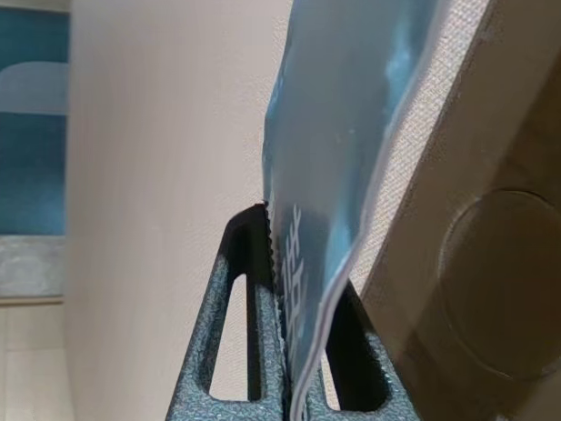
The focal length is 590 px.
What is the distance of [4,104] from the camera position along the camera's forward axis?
1907mm

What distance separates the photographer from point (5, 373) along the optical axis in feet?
3.534

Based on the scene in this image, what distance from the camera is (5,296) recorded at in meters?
1.239

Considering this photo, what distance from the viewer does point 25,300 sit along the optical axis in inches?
48.87
